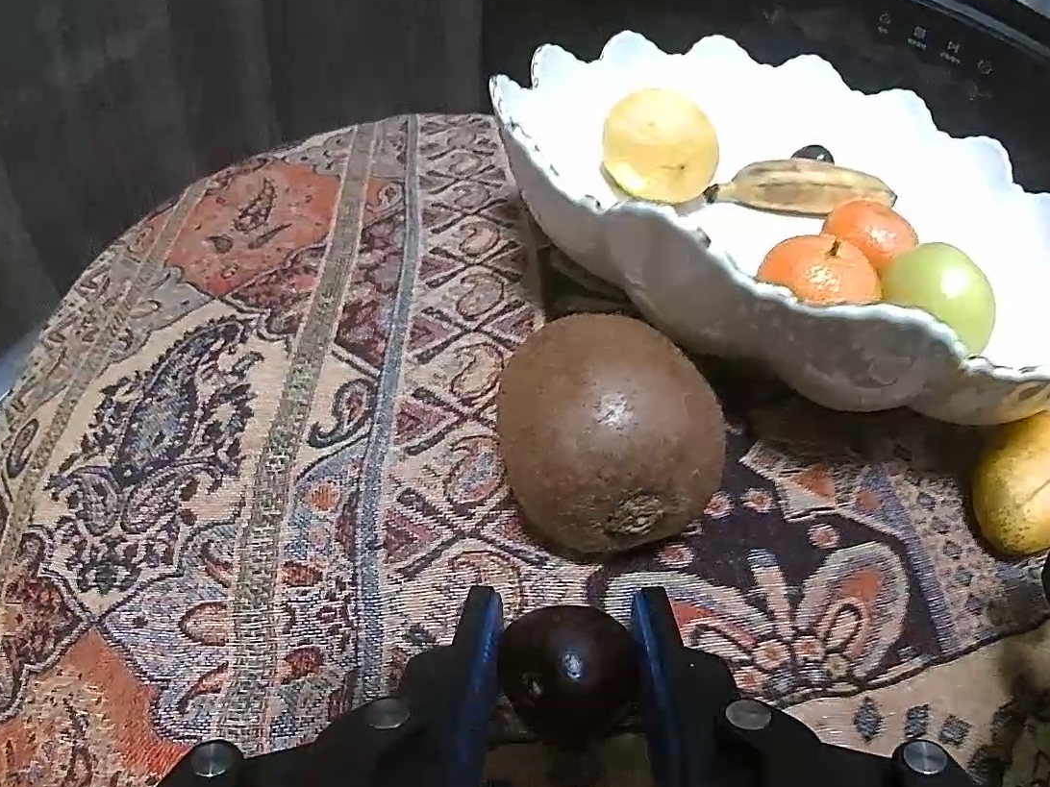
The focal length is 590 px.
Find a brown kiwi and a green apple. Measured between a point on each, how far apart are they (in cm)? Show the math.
Brown kiwi: pixel (608, 419), depth: about 12.6 cm
Green apple: pixel (938, 280), depth: about 16.9 cm
Offset in the image plane: about 13.2 cm
Depth offset = 16.9 - 12.6 = 4.3 cm
Distance = sqrt(offset in the image plane^2 + depth offset^2) = sqrt(13.2^2 + 4.3^2) = 13.9 cm
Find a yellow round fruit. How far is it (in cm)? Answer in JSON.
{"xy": [656, 141], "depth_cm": 22.2}
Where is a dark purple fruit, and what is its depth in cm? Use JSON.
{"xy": [564, 662], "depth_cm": 10.3}
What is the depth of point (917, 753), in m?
0.06
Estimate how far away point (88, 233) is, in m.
0.28
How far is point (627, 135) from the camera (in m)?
0.23
